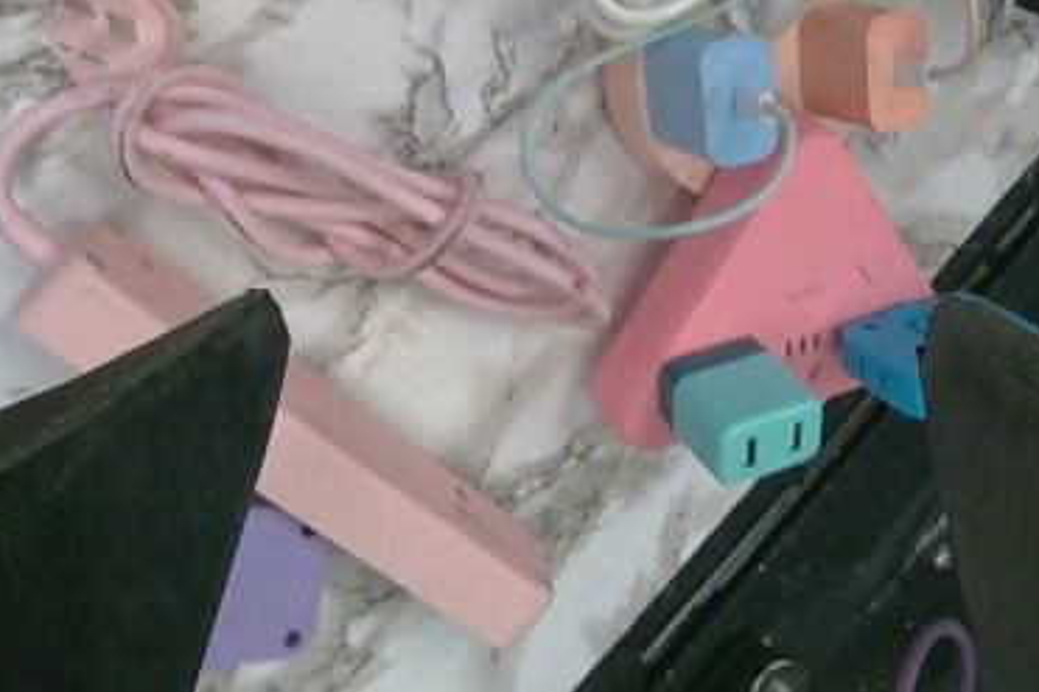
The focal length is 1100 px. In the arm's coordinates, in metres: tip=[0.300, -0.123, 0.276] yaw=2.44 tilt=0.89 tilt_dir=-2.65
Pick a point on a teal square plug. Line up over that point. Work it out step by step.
Teal square plug: pixel (743, 413)
Going straight down, the gripper lands at: (347, 204)
Gap right in the picture ≈ 0.118 m
Gap up in the picture ≈ -0.069 m
Picture right, in the arm's axes = (cos(yaw), sin(yaw)) = (cos(2.44), sin(2.44)) = (-0.764, 0.645)
Picture up, in the arm's axes = (-sin(yaw), cos(yaw)) = (-0.645, -0.764)
Move = gap right · picture right + gap up · picture up = 0.118 · (-0.764, 0.645) + (-0.069) · (-0.645, -0.764) = (-0.046, 0.129) m
Target = tip + move = (0.300, -0.123) + (-0.046, 0.129) = (0.254, 0.006) m
Distance to move = √((-0.046)² + 0.129²) = 0.137 m
Lined up already (within 0.02 m)? 0.137 ≥ 0.02, so no
